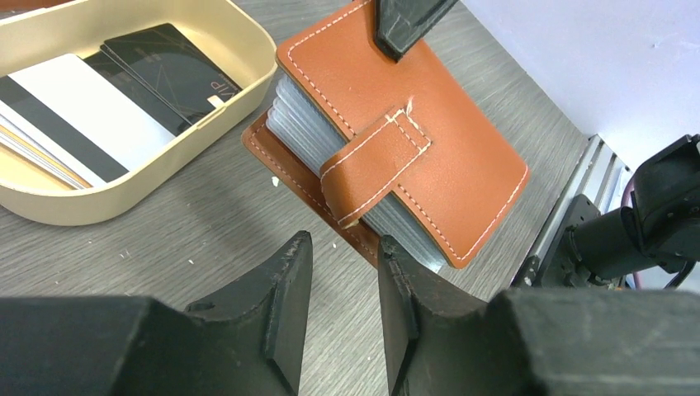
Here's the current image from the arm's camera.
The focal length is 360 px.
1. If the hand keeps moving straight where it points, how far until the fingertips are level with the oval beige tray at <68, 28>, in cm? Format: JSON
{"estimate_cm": 12.6}
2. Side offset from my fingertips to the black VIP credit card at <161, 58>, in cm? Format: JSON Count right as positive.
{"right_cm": -12.9}
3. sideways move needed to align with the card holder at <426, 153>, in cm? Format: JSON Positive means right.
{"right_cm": 3.0}
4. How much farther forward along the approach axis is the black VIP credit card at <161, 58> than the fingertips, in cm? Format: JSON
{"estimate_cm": 15.2}
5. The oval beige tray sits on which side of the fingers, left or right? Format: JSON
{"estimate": "left"}
